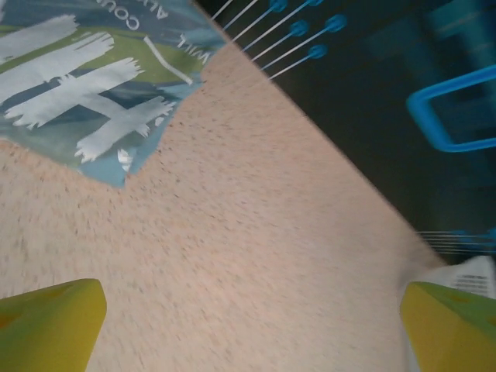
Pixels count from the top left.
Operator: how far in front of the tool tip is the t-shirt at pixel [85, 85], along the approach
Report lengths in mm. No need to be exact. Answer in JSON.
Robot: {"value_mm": 195}
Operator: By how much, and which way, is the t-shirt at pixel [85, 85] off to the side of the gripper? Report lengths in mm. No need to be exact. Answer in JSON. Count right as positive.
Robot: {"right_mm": -143}
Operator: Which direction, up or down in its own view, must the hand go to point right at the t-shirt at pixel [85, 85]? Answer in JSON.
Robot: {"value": "up"}
